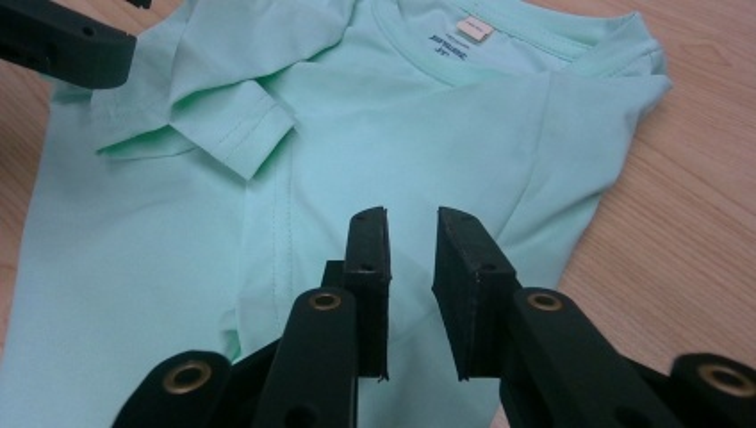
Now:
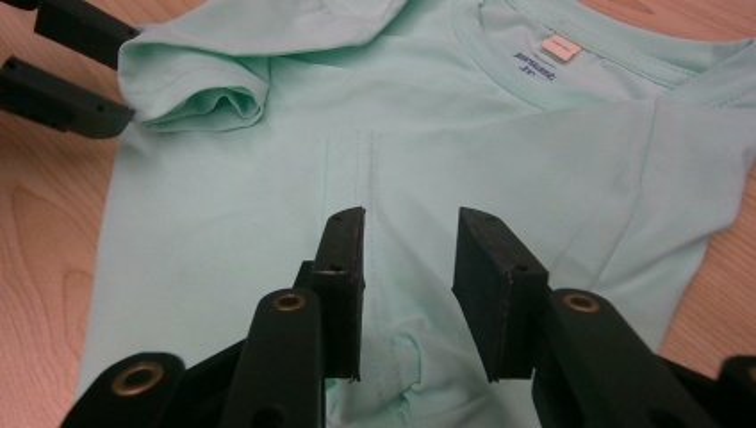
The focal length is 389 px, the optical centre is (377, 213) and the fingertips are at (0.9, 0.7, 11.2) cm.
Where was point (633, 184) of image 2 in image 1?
[531, 150]
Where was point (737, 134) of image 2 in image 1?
[621, 100]
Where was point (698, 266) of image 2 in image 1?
[588, 222]
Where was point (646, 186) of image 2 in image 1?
[542, 151]
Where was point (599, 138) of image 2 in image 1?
[501, 110]
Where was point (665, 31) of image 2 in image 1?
[568, 9]
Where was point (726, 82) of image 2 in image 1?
[614, 54]
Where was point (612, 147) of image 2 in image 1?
[512, 117]
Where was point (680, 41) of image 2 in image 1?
[578, 19]
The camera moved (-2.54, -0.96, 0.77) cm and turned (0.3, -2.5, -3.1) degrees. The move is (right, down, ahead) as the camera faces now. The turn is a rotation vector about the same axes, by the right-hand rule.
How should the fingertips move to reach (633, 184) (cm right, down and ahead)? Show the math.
Match in image 1: (531, 150)
Lens distortion: small
Without the rotation = (531, 150) rotated by (-0.3, 2.5, 3.1) degrees = (554, 160)
Parallax in x = 554 - 633 = -79 px
Pixels from centre = 554 - 377 = 177 px
Depth = (focal length * move right - pixels from centre * move ahead) / parallax = (389 * (-2.54) - 177 * 0.77) / (-79) = (-988.06 - 136.29) / (-79) = -1124.35 / (-79) = 14.2 cm
Right of the camera ~ 9.5 cm
Down from the camera ~ -1.1 cm
From the fingertips = (right, down, depth) - fingertips = (9.5, -1.1, 14.2) - (0.9, 0.7, 11.2) = (8.6, -1.8, 3.0) cm
Would closing now pinch that exact spot? no
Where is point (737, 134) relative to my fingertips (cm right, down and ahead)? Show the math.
Match in image 1: (621, 100)
Lens distortion: small
Without the rotation = (621, 100) rotated by (-0.3, 2.5, 3.1) degrees = (651, 113)
Parallax in x = 651 - 737 = -86 px
Pixels from centre = 651 - 377 = 274 px
Depth = (focal length * move right - pixels from centre * move ahead) / parallax = (389 * (-2.54) - 274 * 0.77) / (-86) = (-988.06 - 210.98) / (-86) = -1199.04 / (-86) = 13.9 cm
Right of the camera ~ 13.0 cm
Down from the camera ~ -2.9 cm
From the fingertips = (right, down, depth) - fingertips = (13.0, -2.9, 13.9) - (0.9, 0.7, 11.2) = (12.1, -3.6, 2.7) cm
Would closing now pinch that exact spot? no
